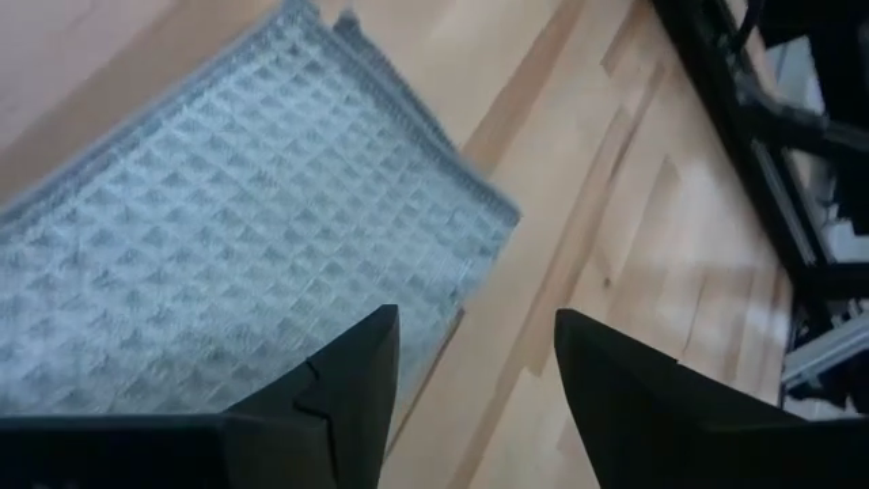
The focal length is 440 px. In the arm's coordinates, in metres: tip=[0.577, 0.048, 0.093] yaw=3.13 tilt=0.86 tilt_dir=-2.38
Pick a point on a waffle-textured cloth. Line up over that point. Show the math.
Waffle-textured cloth: pixel (279, 208)
Going straight down, the gripper lands at: (357, 331)
Gap right in the image ≈ -0.032 m
Gap up in the image ≈ 0.039 m
Image right, in the arm's axes = (cos(yaw), sin(yaw)) = (cos(3.13), sin(3.13)) = (-1.000, 0.012)
Image up, in the arm's axes = (-sin(yaw), cos(yaw)) = (-0.012, -1.000)
Move = gap right * image right + gap up * image up = -0.032 * (-1.000, 0.012) + 0.039 * (-0.012, -1.000) = (0.032, -0.039) m
New position = tip + move = (0.577, 0.048) + (0.032, -0.039) = (0.609, 0.009) m
Length of the move = sqrt(0.032^2 + (-0.039)^2) = 0.050 m
Lined up already (within 0.02 m)? 0.050 >= 0.02, so no
